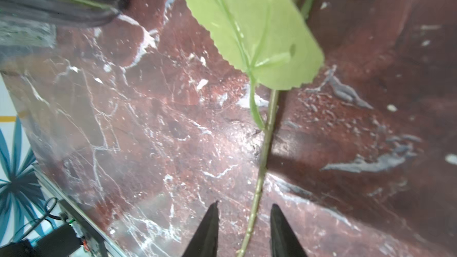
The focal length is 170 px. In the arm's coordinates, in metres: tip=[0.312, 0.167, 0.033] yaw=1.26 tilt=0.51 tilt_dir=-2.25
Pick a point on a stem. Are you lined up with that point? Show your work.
Stem: pixel (256, 203)
Going straight down, the gripper lands at: (259, 186)
Gap right in the picture ≈ -0.002 m
Gap up in the picture ≈ -0.015 m
Picture right, in the arm's axes = (cos(yaw), sin(yaw)) = (cos(1.26), sin(1.26)) = (0.306, 0.952)
Picture up, in the arm's axes = (-sin(yaw), cos(yaw)) = (-0.952, 0.306)
Move = gap right · picture right + gap up · picture up = -0.002 · (0.306, 0.952) + (-0.015) · (-0.952, 0.306) = (0.014, -0.006) m
Goal = tip + move = (0.312, 0.167) + (0.014, -0.006) = (0.326, 0.161) m
Length of the move = √(0.014² + (-0.006)²) = 0.015 m
Lined up (within 0.02 m)? 0.015 < 0.02, so yes
